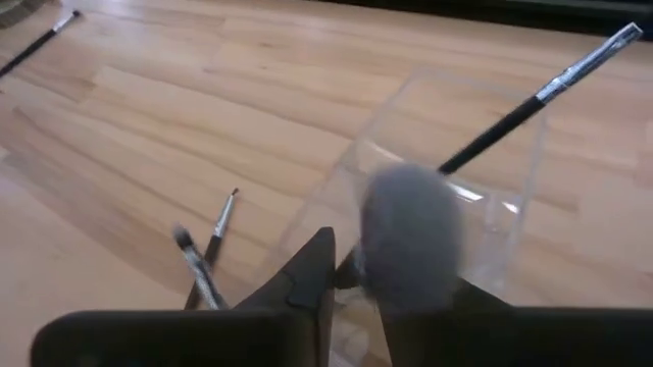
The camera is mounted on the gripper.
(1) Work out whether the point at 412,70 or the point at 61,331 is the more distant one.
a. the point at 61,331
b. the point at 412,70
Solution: b.
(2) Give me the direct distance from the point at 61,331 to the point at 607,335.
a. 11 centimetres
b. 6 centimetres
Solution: b.
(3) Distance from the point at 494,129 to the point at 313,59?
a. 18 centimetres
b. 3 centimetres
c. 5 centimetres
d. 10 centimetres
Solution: a.
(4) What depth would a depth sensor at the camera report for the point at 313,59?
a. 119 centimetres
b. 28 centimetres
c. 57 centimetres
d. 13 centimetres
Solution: b.
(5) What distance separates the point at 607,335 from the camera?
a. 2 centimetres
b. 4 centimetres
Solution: b.
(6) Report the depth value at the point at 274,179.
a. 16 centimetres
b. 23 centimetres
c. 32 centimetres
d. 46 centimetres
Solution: b.
